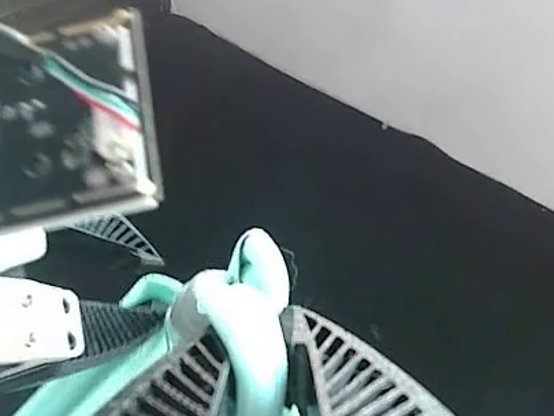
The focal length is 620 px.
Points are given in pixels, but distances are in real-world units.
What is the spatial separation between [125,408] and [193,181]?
53.9 centimetres

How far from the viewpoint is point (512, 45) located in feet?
1.685

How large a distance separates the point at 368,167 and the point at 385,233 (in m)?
0.095

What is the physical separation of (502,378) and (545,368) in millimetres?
36

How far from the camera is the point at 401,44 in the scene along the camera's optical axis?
22.98 inches

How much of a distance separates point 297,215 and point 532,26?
0.258 meters

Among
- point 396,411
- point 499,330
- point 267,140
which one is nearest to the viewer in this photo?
point 396,411

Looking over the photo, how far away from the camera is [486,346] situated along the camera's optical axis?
1.582 ft

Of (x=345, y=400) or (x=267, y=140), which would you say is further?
(x=267, y=140)

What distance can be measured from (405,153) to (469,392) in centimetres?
28.1

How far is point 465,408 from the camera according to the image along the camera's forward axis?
44.5 cm

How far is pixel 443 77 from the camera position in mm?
577

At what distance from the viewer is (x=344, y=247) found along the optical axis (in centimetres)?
56.1

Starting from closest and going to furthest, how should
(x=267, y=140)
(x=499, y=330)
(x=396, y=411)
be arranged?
(x=396, y=411)
(x=499, y=330)
(x=267, y=140)

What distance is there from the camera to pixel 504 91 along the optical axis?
54.3 centimetres

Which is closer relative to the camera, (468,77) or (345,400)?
(345,400)

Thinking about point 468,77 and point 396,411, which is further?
point 468,77

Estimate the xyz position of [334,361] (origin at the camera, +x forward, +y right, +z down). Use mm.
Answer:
(111, 10, 28)

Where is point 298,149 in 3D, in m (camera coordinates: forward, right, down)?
(0.666, 0.024, -0.062)

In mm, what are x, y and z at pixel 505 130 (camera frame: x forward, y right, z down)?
(564, 209, -71)

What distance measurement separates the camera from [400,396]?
0.101m

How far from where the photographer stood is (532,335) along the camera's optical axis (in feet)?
1.608

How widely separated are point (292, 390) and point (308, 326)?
1.3 cm
